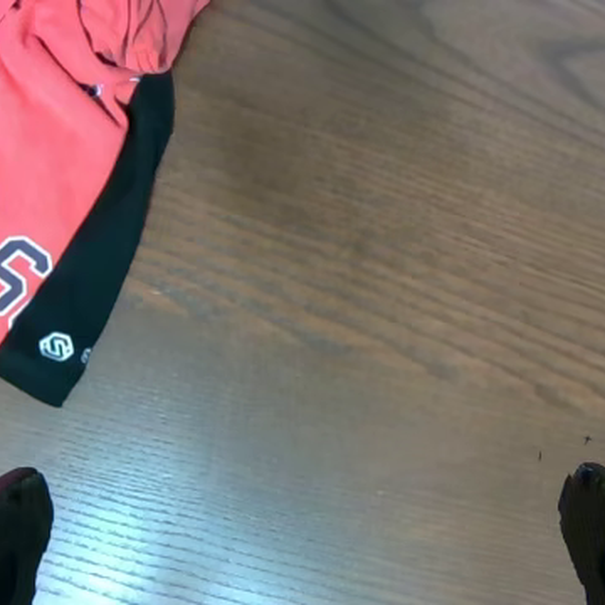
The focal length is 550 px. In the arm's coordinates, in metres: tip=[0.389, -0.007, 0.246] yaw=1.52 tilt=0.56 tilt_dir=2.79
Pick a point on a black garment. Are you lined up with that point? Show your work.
Black garment: at (44, 350)
Going straight down, the gripper lands at: (232, 387)
Gap right in the image ≈ -0.111 m
Gap up in the image ≈ 0.023 m
Image right, in the arm's axes = (cos(yaw), sin(yaw)) = (cos(1.52), sin(1.52)) = (0.051, 0.999)
Image up, in the arm's axes = (-sin(yaw), cos(yaw)) = (-0.999, 0.051)
Move = gap right × image right + gap up × image up = -0.111 × (0.051, 0.999) + 0.023 × (-0.999, 0.051) = (-0.029, -0.110) m
Target = tip + move = (0.389, -0.007) + (-0.029, -0.110) = (0.360, -0.117) m
Length of the move = √((-0.029)² + (-0.110)²) = 0.114 m
Lined up (within 0.02 m)? 0.114 ≥ 0.02, so no
